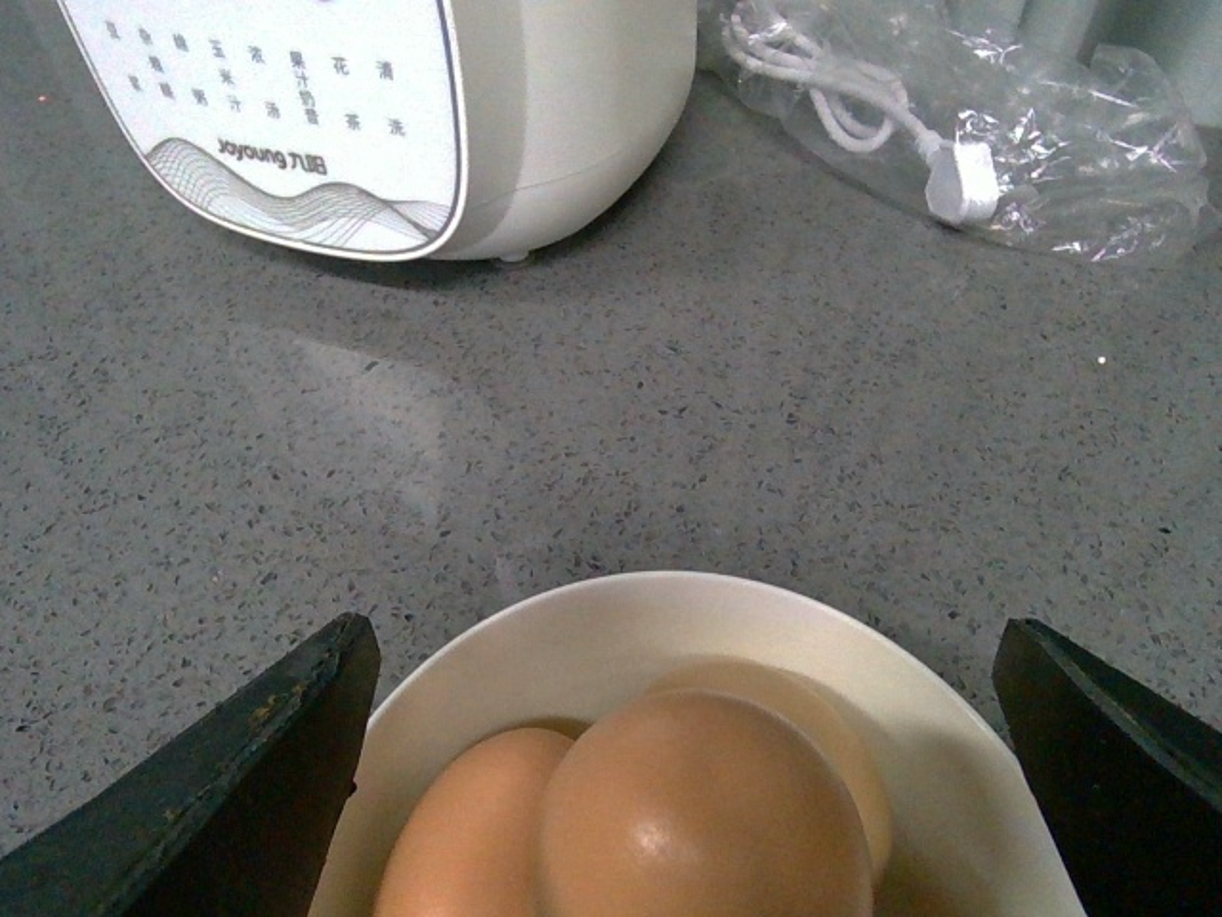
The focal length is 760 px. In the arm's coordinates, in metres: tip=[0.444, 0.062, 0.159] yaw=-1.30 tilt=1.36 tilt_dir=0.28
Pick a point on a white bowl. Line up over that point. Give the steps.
White bowl: pixel (575, 650)
Going straight down, the gripper lands at: (665, 870)
Gap right in the picture ~ -0.016 m
Gap up in the picture ~ 0.023 m
Picture right, in the arm's axes = (cos(yaw), sin(yaw)) = (cos(-1.30), sin(-1.30)) = (0.267, -0.964)
Picture up, in the arm's axes = (-sin(yaw), cos(yaw)) = (0.964, 0.267)
Move = gap right * picture right + gap up * picture up = -0.016 * (0.267, -0.964) + 0.023 * (0.964, 0.267) = (0.018, 0.022) m
Target = tip + move = (0.444, 0.062) + (0.018, 0.022) = (0.462, 0.084) m
Length of the move = sqrt(0.018**2 + 0.022**2) = 0.028 m
Lined up to begin with (within 0.02 m)? 0.028 >= 0.02, so no
